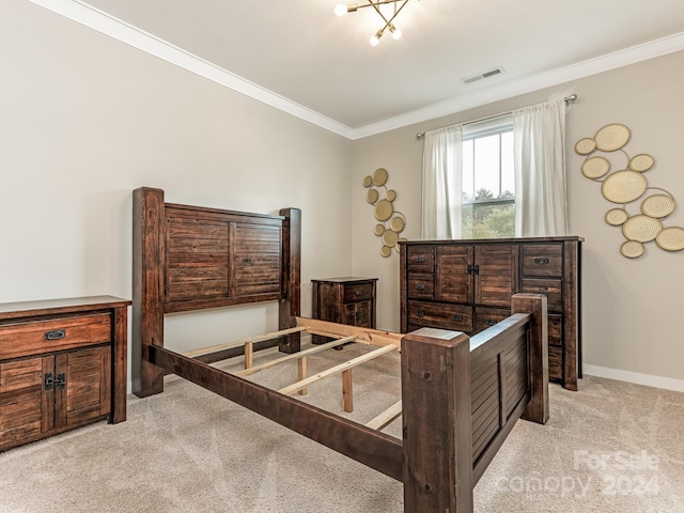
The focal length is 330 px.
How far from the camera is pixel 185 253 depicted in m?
2.72

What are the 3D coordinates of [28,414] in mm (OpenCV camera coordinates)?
(-1665, 837, 1764)

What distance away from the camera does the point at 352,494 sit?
1443mm

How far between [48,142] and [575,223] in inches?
165

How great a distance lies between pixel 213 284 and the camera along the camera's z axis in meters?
2.89

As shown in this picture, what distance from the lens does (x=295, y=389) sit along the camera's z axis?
1.69 meters

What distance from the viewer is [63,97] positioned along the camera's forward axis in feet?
7.41

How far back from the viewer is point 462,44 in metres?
2.71

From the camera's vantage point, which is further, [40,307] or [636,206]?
[636,206]

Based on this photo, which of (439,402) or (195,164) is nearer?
(439,402)

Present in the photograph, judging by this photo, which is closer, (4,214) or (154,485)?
(154,485)

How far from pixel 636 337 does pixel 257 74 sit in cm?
409

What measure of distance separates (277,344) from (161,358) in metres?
1.40

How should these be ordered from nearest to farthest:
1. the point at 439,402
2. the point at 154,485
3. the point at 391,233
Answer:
the point at 439,402 → the point at 154,485 → the point at 391,233

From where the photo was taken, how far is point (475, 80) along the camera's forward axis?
330 cm

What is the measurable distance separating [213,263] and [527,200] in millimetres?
2993

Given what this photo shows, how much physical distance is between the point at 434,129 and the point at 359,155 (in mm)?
1139

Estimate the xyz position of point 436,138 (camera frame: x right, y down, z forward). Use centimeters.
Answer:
(109, -136, 383)

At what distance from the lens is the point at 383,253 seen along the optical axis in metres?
4.37

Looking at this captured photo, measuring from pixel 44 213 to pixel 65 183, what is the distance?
0.24 metres

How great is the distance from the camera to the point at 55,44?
2.22 metres

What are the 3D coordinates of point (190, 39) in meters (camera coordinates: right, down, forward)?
(-1.21, -1.74, 2.66)

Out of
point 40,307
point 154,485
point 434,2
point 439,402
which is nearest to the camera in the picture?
point 439,402
